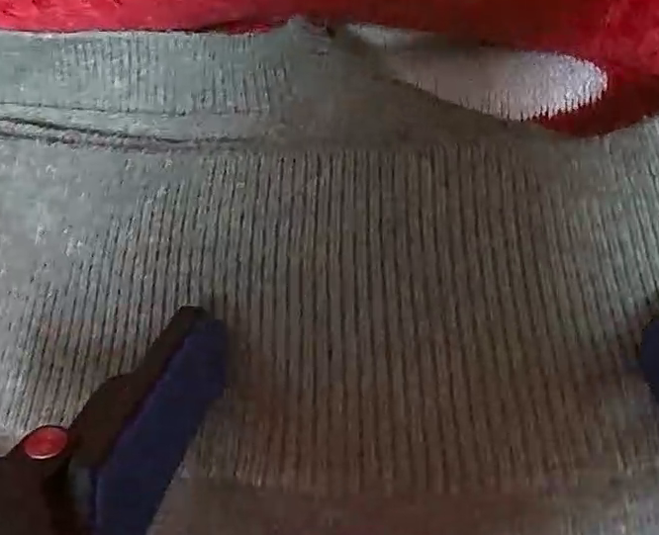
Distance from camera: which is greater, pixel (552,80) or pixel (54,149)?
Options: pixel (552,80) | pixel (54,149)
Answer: pixel (54,149)
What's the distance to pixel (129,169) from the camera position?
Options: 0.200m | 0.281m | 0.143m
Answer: 0.143m
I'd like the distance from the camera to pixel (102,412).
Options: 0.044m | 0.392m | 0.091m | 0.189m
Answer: 0.091m
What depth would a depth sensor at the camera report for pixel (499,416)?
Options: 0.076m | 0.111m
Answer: 0.111m
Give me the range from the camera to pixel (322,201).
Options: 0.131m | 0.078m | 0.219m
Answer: 0.131m
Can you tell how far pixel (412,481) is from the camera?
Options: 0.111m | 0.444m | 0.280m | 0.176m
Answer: 0.111m
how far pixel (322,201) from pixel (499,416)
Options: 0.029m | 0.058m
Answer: 0.058m
